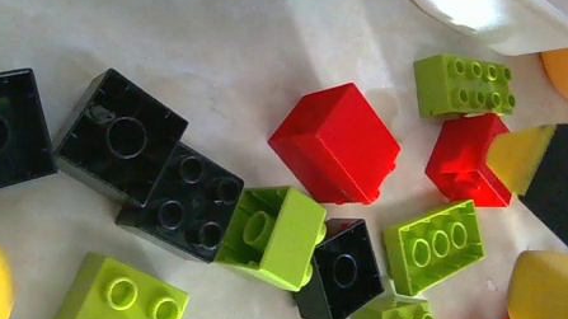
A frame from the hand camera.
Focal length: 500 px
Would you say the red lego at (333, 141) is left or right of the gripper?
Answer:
Right for the red lego at (333, 141).
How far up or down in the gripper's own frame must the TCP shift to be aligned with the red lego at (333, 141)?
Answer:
It's 3.0 centimeters down in the gripper's frame.
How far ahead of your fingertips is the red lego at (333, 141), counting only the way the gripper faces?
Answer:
9.7 centimeters from the fingertips.
